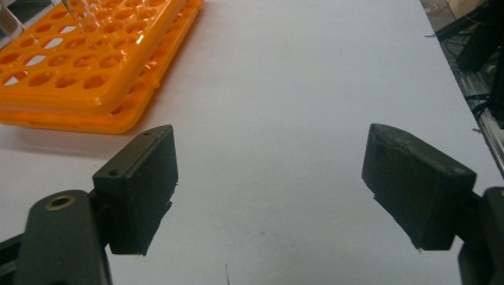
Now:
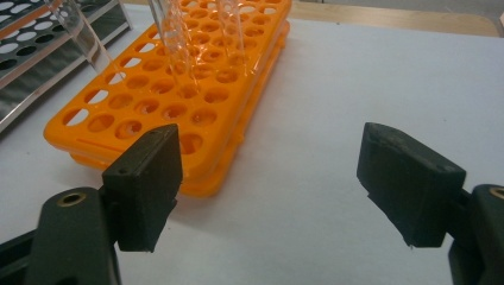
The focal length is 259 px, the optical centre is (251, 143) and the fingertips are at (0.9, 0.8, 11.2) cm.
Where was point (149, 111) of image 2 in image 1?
[61, 63]
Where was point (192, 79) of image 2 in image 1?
[102, 34]
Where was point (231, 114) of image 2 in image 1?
[137, 55]
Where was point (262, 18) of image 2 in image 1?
out of view
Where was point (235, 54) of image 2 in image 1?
[143, 9]
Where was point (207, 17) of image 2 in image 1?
out of view
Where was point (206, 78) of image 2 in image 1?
[115, 32]
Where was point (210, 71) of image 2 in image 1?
[121, 27]
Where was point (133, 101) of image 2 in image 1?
[46, 57]
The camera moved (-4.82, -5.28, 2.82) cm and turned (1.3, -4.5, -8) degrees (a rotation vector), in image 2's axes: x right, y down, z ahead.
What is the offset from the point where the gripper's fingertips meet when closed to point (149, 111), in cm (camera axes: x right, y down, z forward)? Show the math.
Same point in image 1: (61, 63)
Lens distortion: small
Without the rotation = (61, 63) rotated by (-1.3, 4.5, 8) degrees = (103, 50)
Disparity in y = 50 - 111 = -61 px
Pixels from centre = 50 - 143 = -93 px
Depth = (focal length * move down - pixels from centre * move ahead) / disparity = (259 * (-5.28) - (-93) * 2.82) / (-61) = (-1367.52 - (-262.26)) / (-61) = -1105.26 / (-61) = 18.1 cm
Right of the camera = (x - centre x) * depth / focal length = (149 - 251) * 18.1 / 259 = -7.1 cm
Down from the camera = (y - centre y) * depth / focal length = (111 - 143) * 18.1 / 259 = -2.2 cm
Offset = (right, down, depth) - fingertips = (-7.1, -2.2, 18.1) - (0.9, 0.8, 11.2) = (-8.0, -3.0, 6.9) cm
Is that point where the fingertips would close? no
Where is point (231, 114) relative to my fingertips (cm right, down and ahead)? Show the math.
Same point in image 1: (137, 55)
Lens distortion: small
Without the rotation = (137, 55) rotated by (-1.3, 4.5, 8) degrees = (174, 51)
Disparity in y = 51 - 114 = -63 px
Pixels from centre = 51 - 143 = -92 px
Depth = (focal length * move down - pixels from centre * move ahead) / disparity = (259 * (-5.28) - (-92) * 2.82) / (-63) = (-1367.52 - (-259.44)) / (-63) = -1108.08 / (-63) = 17.6 cm
Right of the camera = (x - centre x) * depth / focal length = (231 - 251) * 17.6 / 259 = -1.4 cm
Down from the camera = (y - centre y) * depth / focal length = (114 - 143) * 17.6 / 259 = -2.0 cm
Offset = (right, down, depth) - fingertips = (-1.4, -2.0, 17.6) - (0.9, 0.8, 11.2) = (-2.3, -2.8, 6.4) cm
Is that point where the fingertips would close? no
